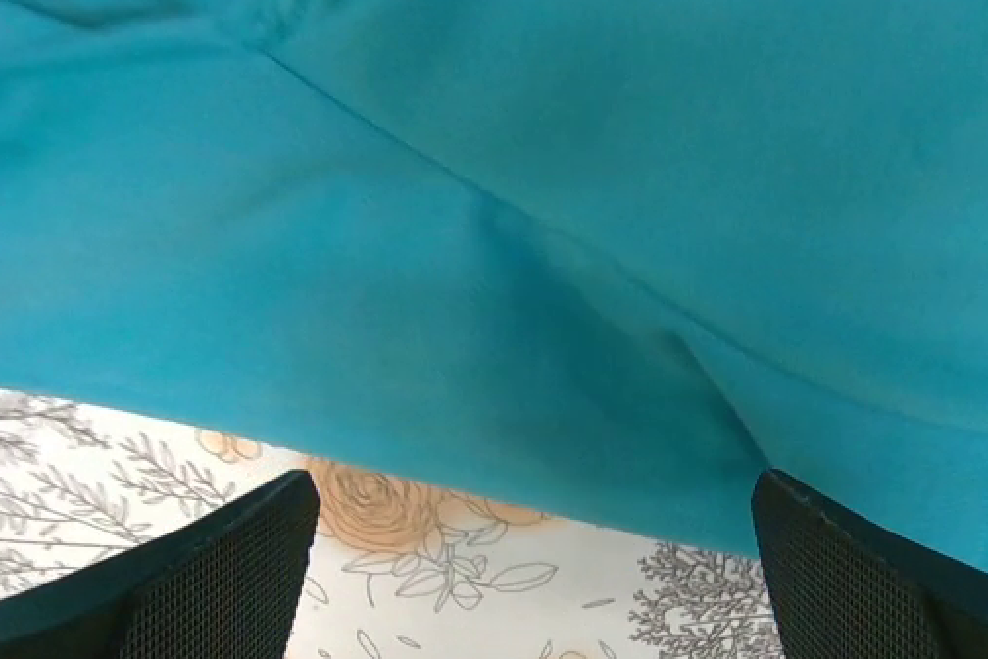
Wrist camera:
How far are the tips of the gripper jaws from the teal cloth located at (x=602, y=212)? 2.6 inches
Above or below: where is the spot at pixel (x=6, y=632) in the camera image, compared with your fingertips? below
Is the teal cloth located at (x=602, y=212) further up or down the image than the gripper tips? up
